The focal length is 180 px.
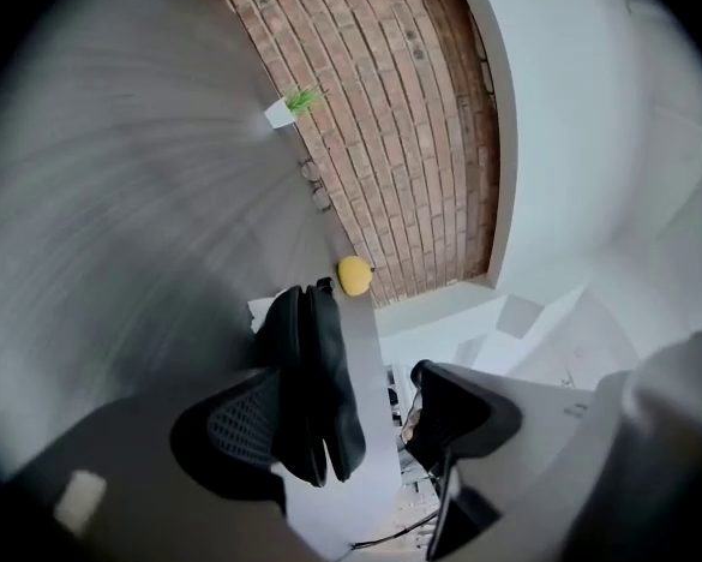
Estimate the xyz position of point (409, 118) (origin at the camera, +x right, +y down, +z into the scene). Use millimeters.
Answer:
(183, -518, 440)

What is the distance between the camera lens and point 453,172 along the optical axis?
0.563m

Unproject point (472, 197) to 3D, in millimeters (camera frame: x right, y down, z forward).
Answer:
(508, -353, 631)

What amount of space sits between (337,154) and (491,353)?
2.313m

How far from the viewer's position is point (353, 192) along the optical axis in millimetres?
609

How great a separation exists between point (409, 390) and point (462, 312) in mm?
776

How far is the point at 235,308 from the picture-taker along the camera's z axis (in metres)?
0.129

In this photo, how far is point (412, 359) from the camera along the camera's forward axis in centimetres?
120.6

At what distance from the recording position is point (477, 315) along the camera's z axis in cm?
89.0

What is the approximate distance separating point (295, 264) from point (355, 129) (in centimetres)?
50.8

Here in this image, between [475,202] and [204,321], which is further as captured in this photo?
[475,202]

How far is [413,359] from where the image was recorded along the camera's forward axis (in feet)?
3.960

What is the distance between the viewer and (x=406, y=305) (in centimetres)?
101.3

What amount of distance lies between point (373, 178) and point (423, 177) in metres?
0.184

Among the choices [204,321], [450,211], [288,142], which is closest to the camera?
[204,321]

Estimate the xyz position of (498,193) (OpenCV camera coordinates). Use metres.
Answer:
(0.647, -0.385, 0.611)

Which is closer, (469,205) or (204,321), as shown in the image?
(204,321)

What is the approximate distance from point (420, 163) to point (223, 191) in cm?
63.5

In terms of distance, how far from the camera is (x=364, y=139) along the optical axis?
0.488 m

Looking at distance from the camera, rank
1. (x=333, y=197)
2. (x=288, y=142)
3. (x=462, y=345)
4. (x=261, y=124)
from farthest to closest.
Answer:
(x=462, y=345)
(x=333, y=197)
(x=288, y=142)
(x=261, y=124)

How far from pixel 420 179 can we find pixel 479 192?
0.936ft

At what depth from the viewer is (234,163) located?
0.533ft

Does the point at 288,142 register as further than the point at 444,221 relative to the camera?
No
